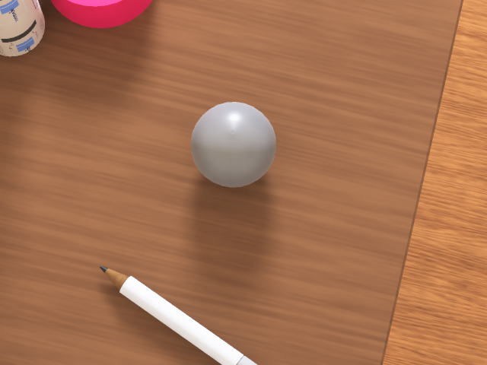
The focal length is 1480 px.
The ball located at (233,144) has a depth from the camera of 1.12 m.
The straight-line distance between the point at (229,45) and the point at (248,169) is 0.13 m.
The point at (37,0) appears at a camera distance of 1.17 m.
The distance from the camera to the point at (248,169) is 1.13 m.
